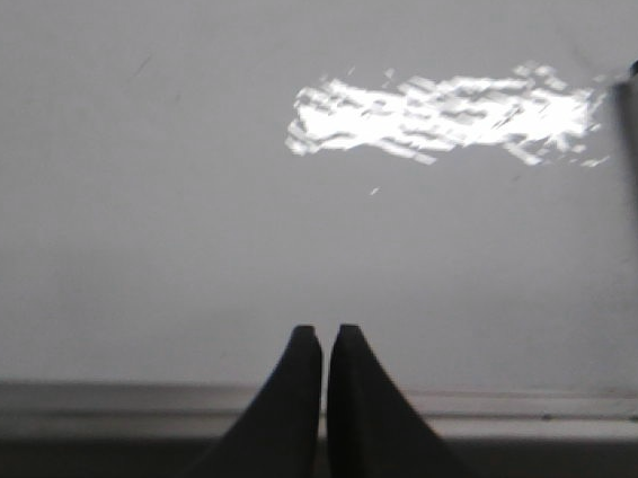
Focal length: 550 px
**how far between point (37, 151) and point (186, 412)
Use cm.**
11.3

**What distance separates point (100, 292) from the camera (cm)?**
20.5

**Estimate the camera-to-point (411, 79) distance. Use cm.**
23.5

